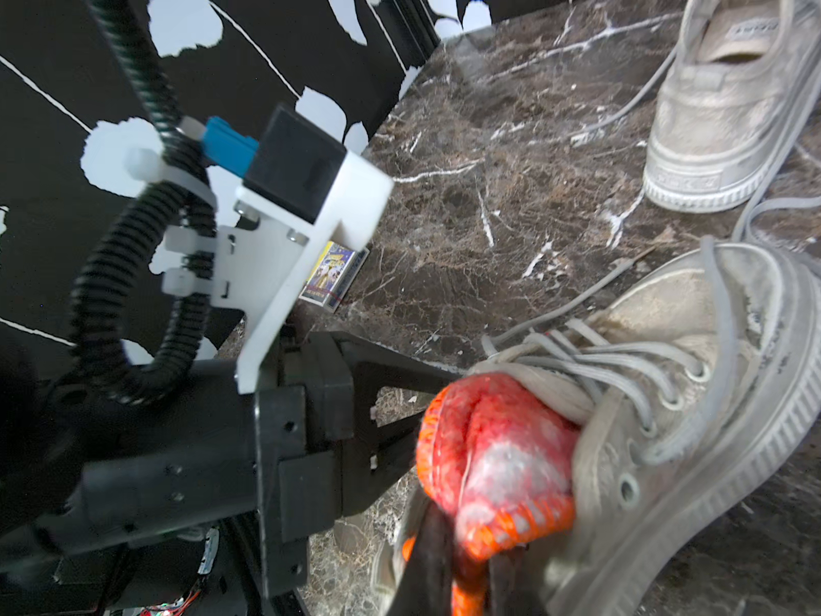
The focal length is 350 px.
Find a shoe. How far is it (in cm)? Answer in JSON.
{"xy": [735, 93], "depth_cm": 20.0}
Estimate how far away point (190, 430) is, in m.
0.114
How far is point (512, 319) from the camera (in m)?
0.292
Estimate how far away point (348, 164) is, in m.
0.124
